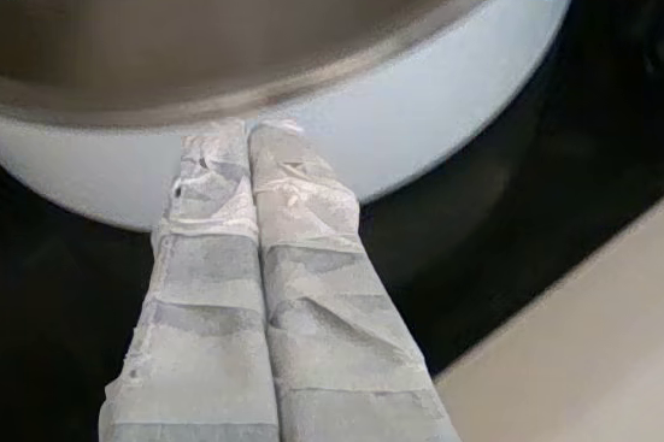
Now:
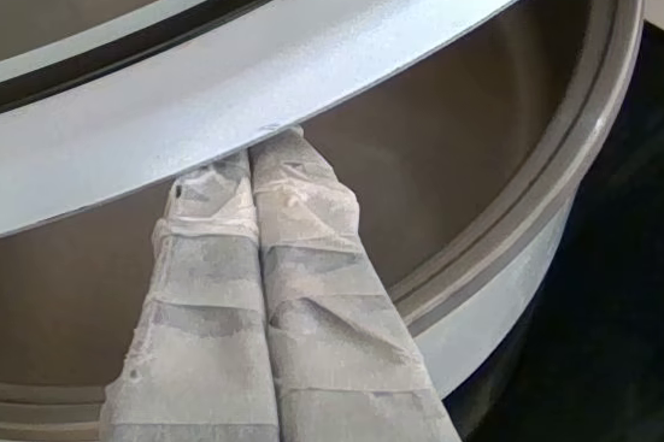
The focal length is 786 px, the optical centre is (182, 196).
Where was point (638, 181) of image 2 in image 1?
out of view
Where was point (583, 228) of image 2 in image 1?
[583, 21]
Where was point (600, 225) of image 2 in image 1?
[598, 19]
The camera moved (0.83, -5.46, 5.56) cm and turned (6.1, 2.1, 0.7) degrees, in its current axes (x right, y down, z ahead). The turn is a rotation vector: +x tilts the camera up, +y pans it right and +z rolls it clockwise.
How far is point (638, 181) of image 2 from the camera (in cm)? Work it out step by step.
Match in image 1: out of view, so can't triangulate
Depth ≈ 31.0 cm
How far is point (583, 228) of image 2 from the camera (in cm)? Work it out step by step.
Match in image 1: (583, 21)
Lens distortion: small
With the camera's turn undone = (583, 21) rotated by (-6.1, -2.1, -0.7) degrees = (539, 105)
Shift in y = 105 − 228 = -123 px
Pixels from centre = 105 − 196 = -91 px
Depth = (focal length × move down − pixels from centre × move ahead) / shift = (786 × (-5.46) − (-91) × 5.56) / (-123) = (-4291.56 − (-505.96)) / (-123) = -3785.6 / (-123) = 30.8 cm
